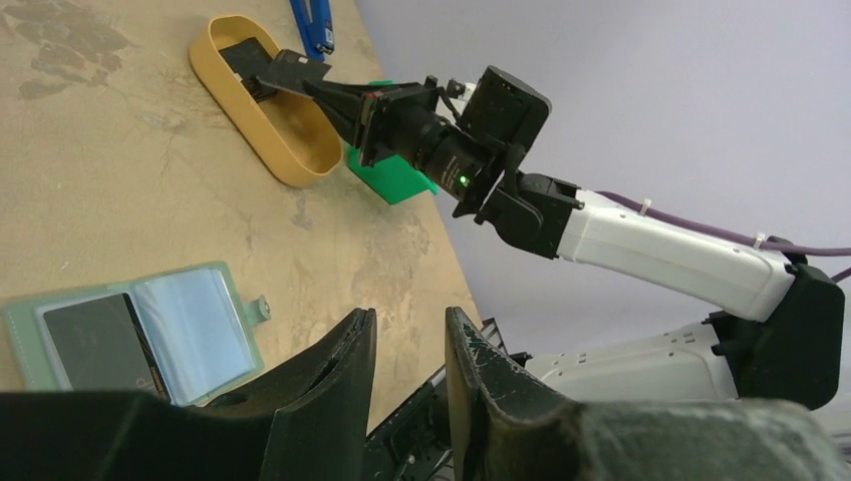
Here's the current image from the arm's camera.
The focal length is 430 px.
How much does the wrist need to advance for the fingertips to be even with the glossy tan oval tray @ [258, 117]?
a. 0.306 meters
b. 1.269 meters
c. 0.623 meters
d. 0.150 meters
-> a
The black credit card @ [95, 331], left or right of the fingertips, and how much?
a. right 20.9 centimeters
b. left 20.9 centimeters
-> b
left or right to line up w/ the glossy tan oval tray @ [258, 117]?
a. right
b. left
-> b
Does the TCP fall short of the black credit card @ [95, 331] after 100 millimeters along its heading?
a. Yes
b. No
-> b
